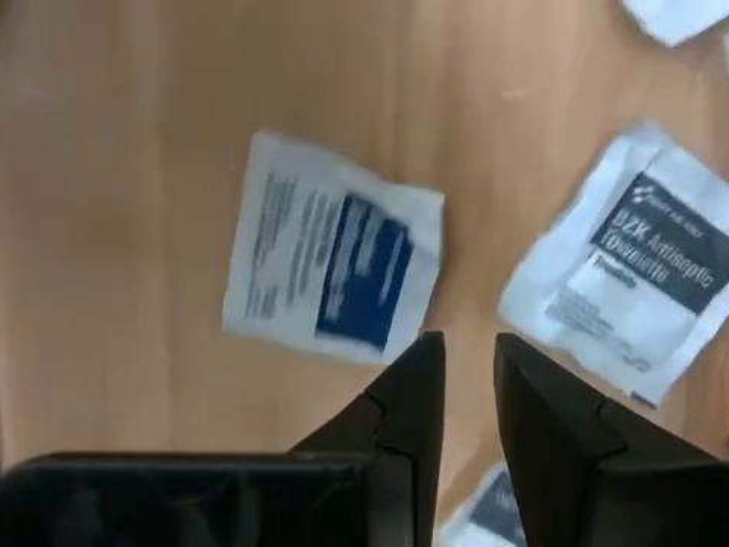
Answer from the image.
Reading the image from left to right, which do you come to first, the blue-printed white sachet seen at (328, 266) or the dark-labelled antiseptic towelette?
The blue-printed white sachet.
Sweeping your eyes across this photo in one direction, from which side, right or left, should you start so that the dark-labelled antiseptic towelette is seen before the blue-printed white sachet seen at (328, 266)?
Right.
